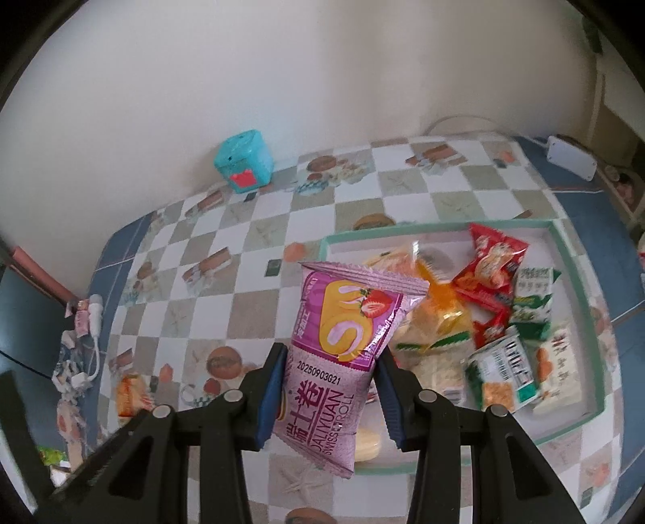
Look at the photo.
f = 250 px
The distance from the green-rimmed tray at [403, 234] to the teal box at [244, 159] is 26.7 cm.
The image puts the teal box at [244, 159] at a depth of 33.7 cm.
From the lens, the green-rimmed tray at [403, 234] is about 25.7 cm away.
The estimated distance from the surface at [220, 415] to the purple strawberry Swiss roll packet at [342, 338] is 5.5 cm.
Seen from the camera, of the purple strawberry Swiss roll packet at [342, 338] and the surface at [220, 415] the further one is the purple strawberry Swiss roll packet at [342, 338].
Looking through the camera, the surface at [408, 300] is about 10.4 cm away.
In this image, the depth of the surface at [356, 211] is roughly 31.5 cm.
